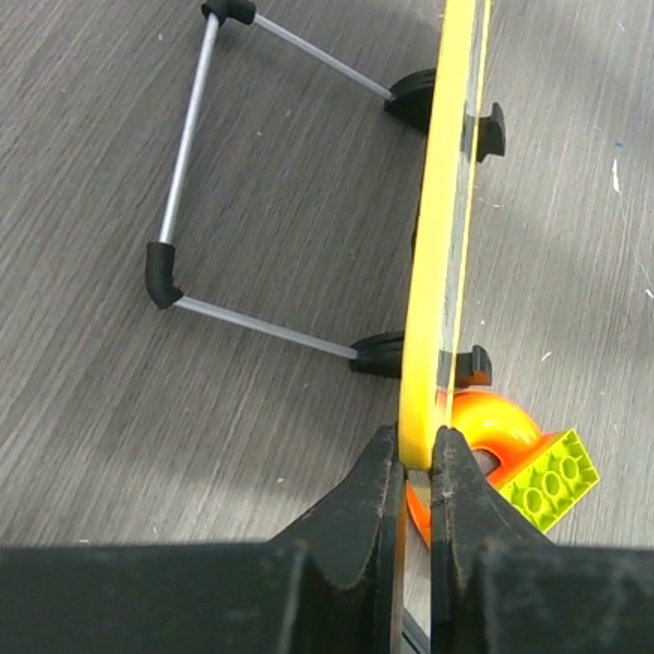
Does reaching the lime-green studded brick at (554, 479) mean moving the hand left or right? right
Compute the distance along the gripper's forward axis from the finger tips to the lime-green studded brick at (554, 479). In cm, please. 8.6 centimeters
